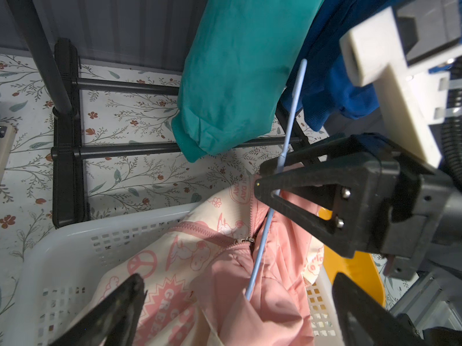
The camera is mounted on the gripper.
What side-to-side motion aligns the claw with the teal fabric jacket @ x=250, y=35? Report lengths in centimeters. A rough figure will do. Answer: Roughly 1 cm to the right for the teal fabric jacket @ x=250, y=35.
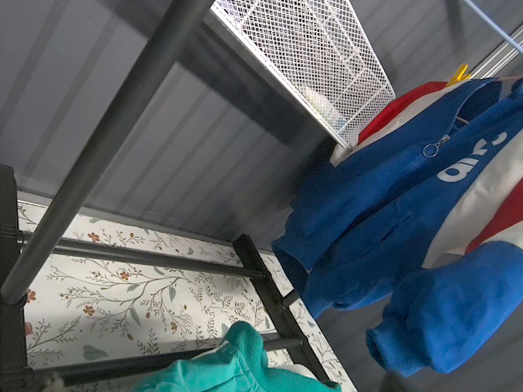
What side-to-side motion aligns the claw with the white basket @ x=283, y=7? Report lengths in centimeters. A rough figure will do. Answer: Roughly 7 cm to the right for the white basket @ x=283, y=7.
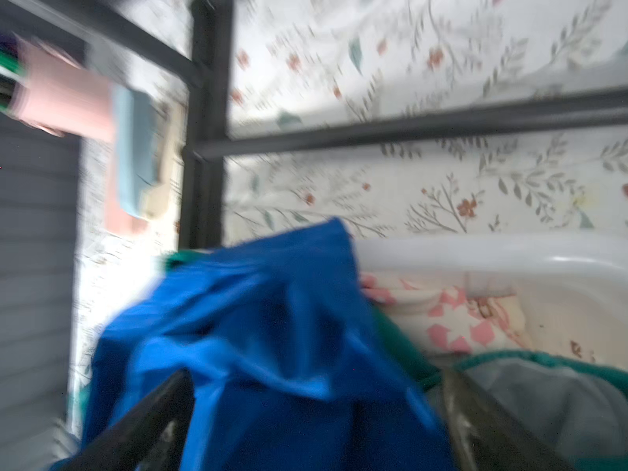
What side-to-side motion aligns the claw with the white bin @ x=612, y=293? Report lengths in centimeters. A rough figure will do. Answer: Roughly 17 cm to the right for the white bin @ x=612, y=293.
